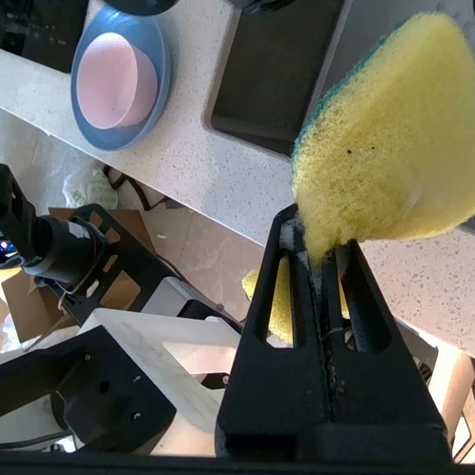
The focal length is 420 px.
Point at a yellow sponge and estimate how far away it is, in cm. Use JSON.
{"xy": [368, 198], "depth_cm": 9.9}
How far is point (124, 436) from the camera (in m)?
0.271
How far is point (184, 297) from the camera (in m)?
0.579
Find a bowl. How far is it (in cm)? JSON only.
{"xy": [116, 71], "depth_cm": 54.9}
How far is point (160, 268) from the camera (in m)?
0.616
